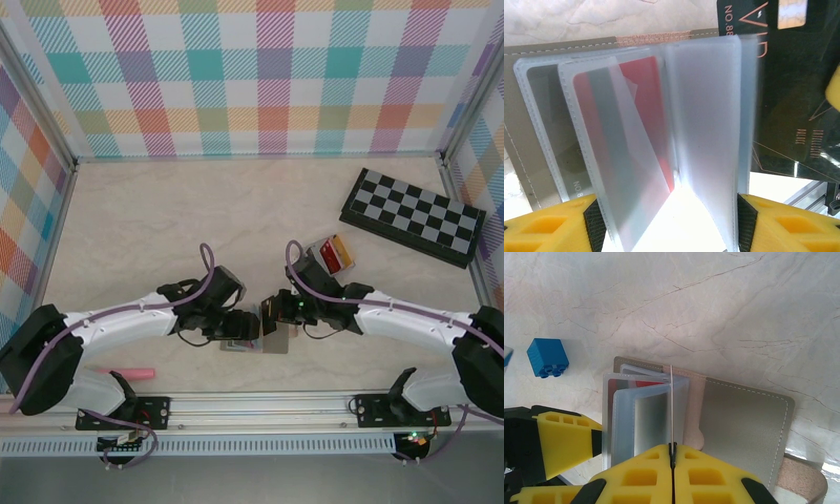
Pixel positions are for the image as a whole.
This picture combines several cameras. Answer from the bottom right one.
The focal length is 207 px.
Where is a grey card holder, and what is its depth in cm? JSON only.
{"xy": [740, 420], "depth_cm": 14.3}
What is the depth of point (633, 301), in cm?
19.3
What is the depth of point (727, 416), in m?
0.15
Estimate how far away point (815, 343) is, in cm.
11.6
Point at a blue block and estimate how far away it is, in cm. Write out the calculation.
Location: (547, 356)
Opposite edges: (541, 338), (554, 376)
Size in the image = √((554 − 541)² + (376 − 338)²) = 40 px
Real size ≈ 5.0 cm
Depth = focal length × real size ÷ size in the image = 207 × 5.0 ÷ 40 = 25.9 cm
